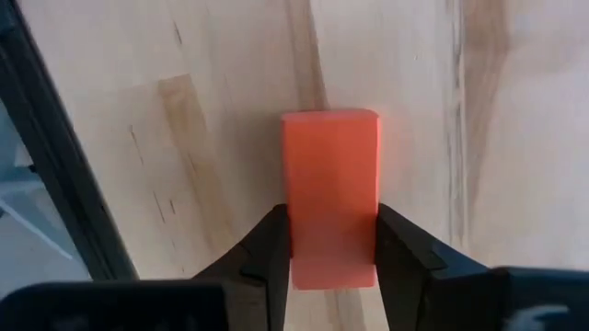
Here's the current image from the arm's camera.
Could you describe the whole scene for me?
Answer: The view looks down at a pale wooden surface with brown grain streaks, where a smooth red-orange block sits between the dark fingers of a gripper. Along the left side runs a dark strip, with a bluish-grey area beyond it. The image is a little blurry.
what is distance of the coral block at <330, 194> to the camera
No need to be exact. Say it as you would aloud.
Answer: nine centimetres
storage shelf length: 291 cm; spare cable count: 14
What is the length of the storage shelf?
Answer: The storage shelf is 291 cm long.
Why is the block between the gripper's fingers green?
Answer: It isn't green; the block is red-orange.
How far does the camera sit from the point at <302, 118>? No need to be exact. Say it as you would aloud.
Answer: nine centimetres
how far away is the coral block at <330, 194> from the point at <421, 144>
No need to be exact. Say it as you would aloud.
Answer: four centimetres
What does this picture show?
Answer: A black gripper has its two fingers on either side of a red-orange rectangular block on a light wooden surface.
